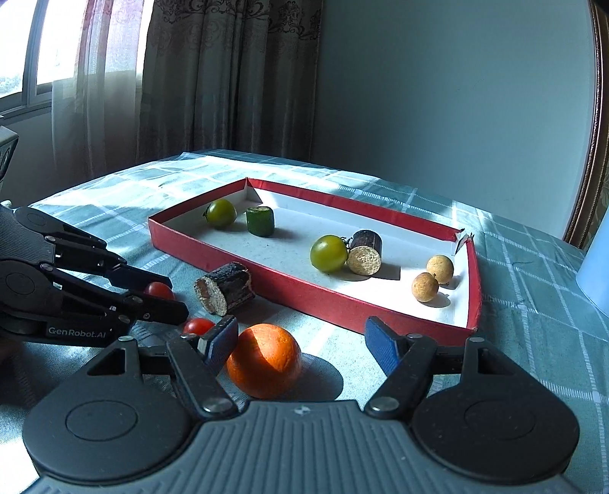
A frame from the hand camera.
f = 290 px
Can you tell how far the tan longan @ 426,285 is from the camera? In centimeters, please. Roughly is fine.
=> Its depth is about 23 cm.
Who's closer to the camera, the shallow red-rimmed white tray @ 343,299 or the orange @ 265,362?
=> The orange is the nearer one.
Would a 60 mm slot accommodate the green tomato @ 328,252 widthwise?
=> yes
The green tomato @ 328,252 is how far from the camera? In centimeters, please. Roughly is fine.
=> Close to 26 cm.
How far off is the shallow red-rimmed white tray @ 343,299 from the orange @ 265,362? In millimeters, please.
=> Straight line: 85 mm.
